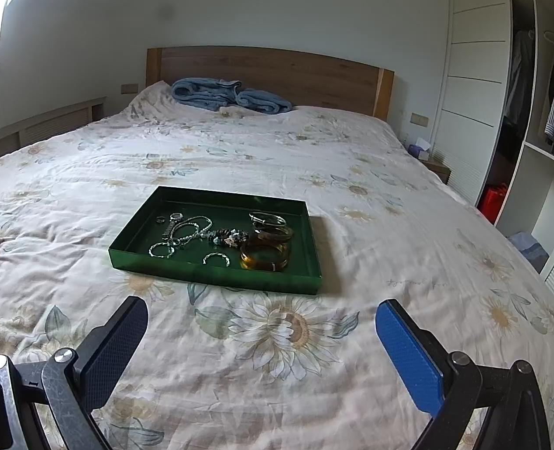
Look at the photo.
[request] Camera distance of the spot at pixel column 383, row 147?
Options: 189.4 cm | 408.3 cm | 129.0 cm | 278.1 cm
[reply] 129.0 cm
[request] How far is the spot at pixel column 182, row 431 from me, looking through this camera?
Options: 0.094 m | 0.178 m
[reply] 0.178 m
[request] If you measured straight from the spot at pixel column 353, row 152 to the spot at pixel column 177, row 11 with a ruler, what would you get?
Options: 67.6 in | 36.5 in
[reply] 67.6 in
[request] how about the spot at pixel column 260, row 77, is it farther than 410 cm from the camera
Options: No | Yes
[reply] No
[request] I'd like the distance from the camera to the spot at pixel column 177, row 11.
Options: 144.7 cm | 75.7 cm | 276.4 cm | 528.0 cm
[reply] 144.7 cm
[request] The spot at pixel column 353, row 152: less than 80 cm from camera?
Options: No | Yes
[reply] No
